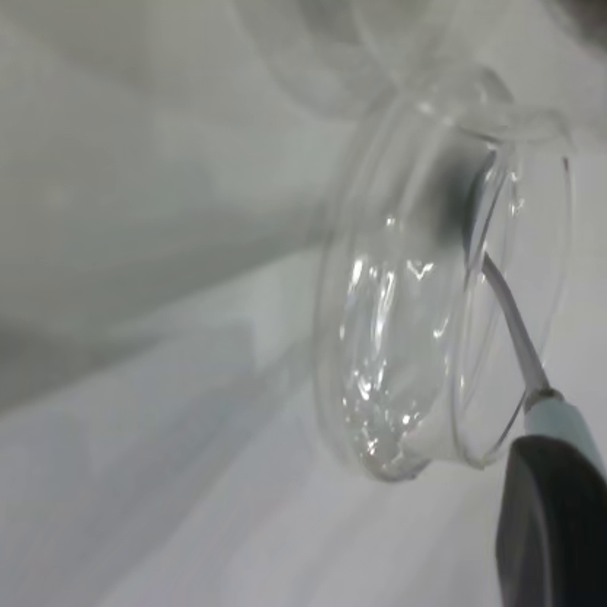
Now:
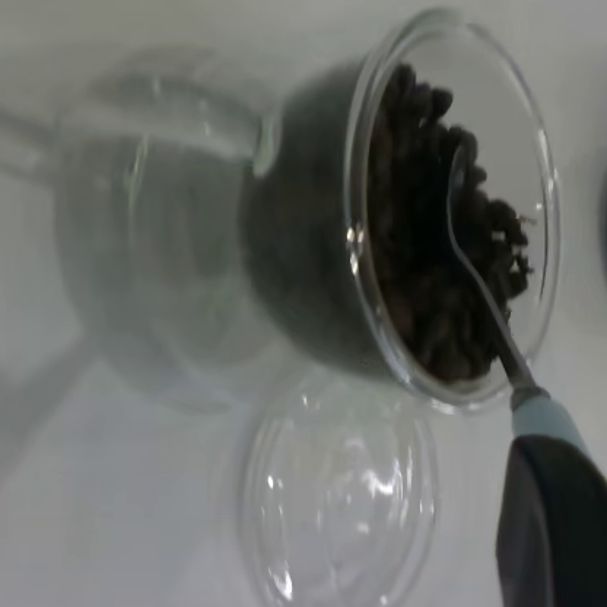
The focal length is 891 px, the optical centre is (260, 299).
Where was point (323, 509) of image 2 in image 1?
[386, 281]
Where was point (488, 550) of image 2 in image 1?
[492, 361]
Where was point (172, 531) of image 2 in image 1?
[241, 274]
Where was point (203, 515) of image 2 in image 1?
[276, 258]
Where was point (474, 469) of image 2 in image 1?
[504, 263]
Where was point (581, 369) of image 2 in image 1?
[590, 172]
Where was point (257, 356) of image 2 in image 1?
[369, 33]
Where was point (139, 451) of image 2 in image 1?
[221, 133]
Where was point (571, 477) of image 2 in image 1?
on the gripper
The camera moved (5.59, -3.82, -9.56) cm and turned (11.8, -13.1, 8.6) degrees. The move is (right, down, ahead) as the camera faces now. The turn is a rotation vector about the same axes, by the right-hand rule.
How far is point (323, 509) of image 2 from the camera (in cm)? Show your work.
In image 1: (386, 281)
Lens distortion: small
With the camera's turn undone = (386, 281) rotated by (-11.8, 13.1, -8.6) degrees = (618, 435)
Parallax in x = 618 - 323 = 295 px
Pixels from centre = 618 - 260 = 358 px
Depth = (focal length · move right - pixels from centre · move ahead) / parallax = (891 · 5.59 - 358 · (-9.56)) / 295 = (4980.69 - (-3422.48)) / 295 = 8403.17 / 295 = 28.5 cm
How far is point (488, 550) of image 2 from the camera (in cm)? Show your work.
In image 1: (492, 361)
Lens distortion: small
With the camera's turn undone = (492, 361) rotated by (-11.8, 13.1, -8.6) degrees = (763, 509)
Parallax in x = 763 - 488 = 275 px
Pixels from centre = 763 - 260 = 503 px
Depth = (focal length · move right - pixels from centre · move ahead) / parallax = (891 · 5.59 - 503 · (-9.56)) / 275 = (4980.69 - (-4808.68)) / 275 = 9789.37 / 275 = 35.6 cm
